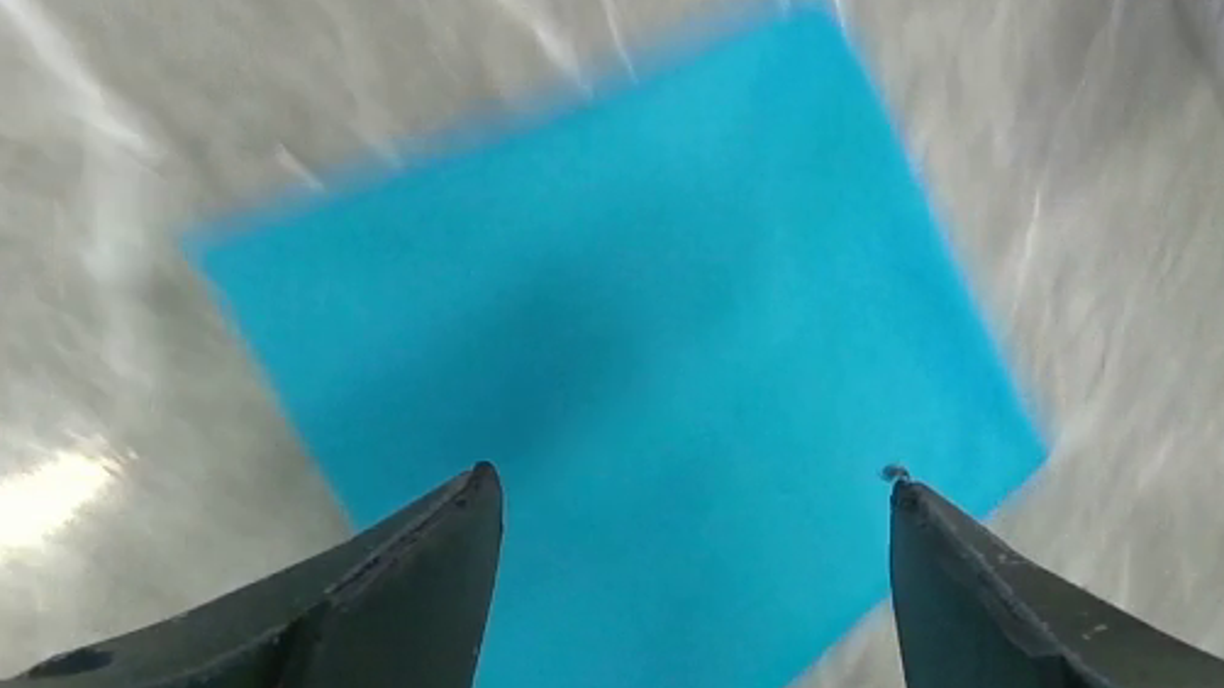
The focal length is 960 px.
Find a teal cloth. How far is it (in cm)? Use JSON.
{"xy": [676, 298], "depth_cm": 31.7}
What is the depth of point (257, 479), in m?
0.26
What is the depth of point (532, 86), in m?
0.30
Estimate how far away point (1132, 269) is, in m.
0.43
